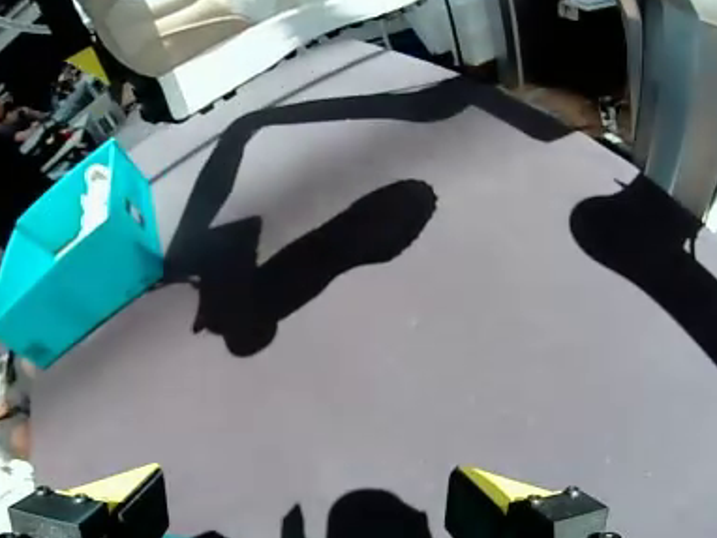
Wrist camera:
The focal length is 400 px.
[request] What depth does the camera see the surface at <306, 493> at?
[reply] 12.1 in.
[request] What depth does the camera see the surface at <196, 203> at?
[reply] 25.9 in.
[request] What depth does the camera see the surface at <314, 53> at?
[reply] 39.6 in.
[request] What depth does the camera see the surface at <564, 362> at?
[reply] 12.8 in.
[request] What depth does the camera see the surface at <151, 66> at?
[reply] 7.8 in.
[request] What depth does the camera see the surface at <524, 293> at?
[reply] 15.0 in.
